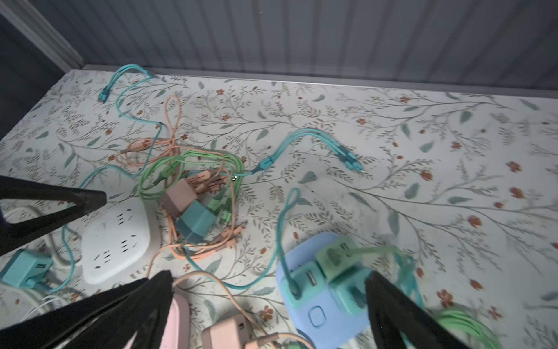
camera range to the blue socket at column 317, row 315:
209 mm.
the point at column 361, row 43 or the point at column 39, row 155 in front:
The point at column 361, row 43.
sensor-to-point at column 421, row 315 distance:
67 mm.
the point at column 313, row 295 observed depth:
182 mm.
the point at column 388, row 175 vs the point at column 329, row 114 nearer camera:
The point at column 388, row 175.
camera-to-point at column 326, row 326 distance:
205 mm.
